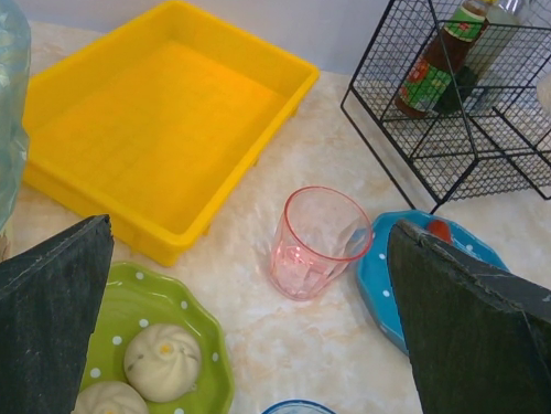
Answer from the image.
(1) To look directly at the blue plate seen at (375, 285), should a person facing the camera head-on turn right or left?
A) right
B) left
Solution: B)
(2) If the goal is to get the green plate seen at (148, 298) nearer the photo's vertical midline, should I tap its left or right side?
A) right
B) left
Solution: B)
